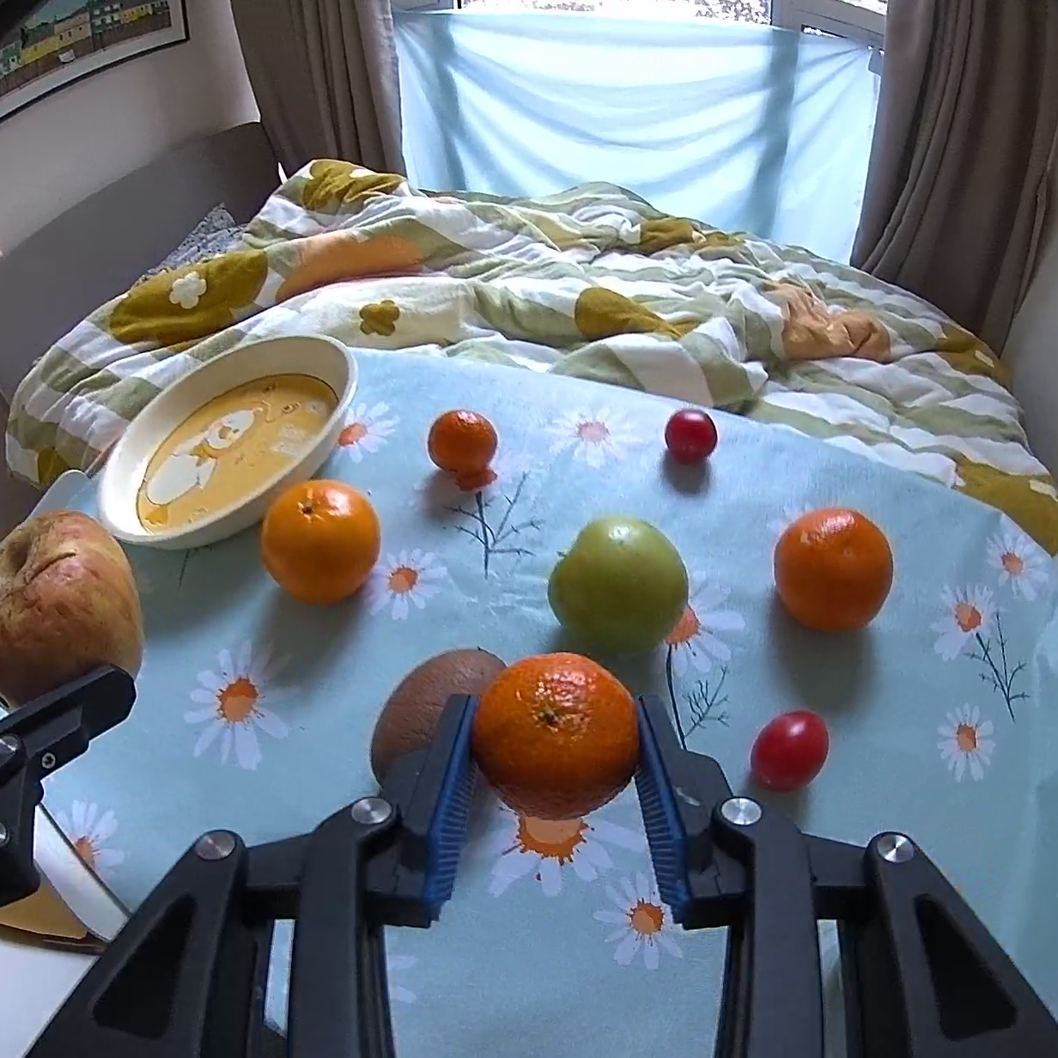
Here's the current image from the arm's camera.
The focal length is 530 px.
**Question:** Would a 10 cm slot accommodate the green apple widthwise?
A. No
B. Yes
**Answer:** B

